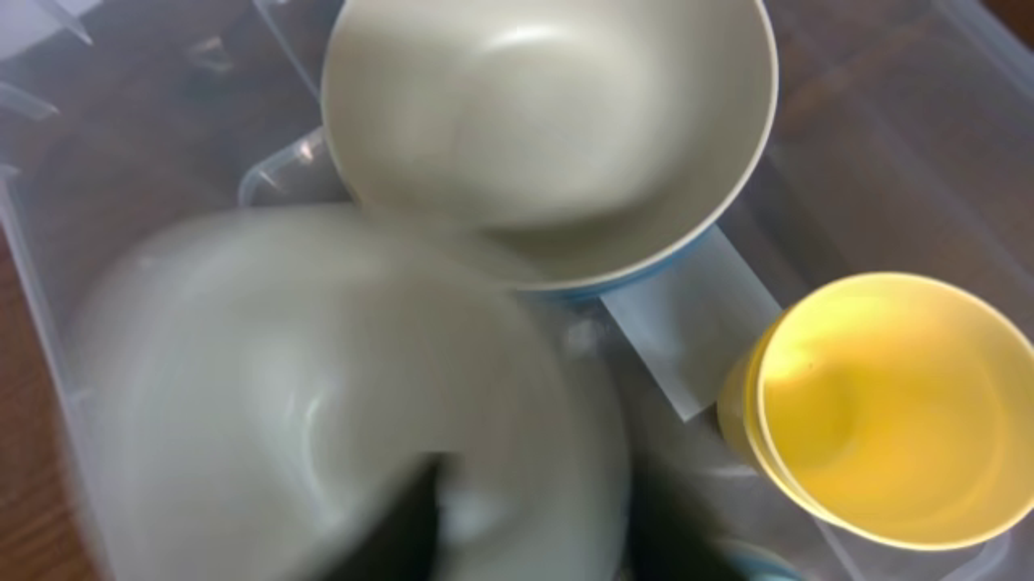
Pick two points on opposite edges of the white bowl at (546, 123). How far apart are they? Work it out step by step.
Actual size ≈ 15.5 cm
Edges: (330, 145), (761, 145)
Size in pixels = 761 − 330 = 431 px
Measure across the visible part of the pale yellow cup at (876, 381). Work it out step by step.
Actual size ≈ 7.5 cm
Edges: (876, 273), (876, 539)
Size in pixels = 539 − 273 = 266 px
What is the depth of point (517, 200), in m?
0.255
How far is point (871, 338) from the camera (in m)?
0.190
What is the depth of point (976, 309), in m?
0.152
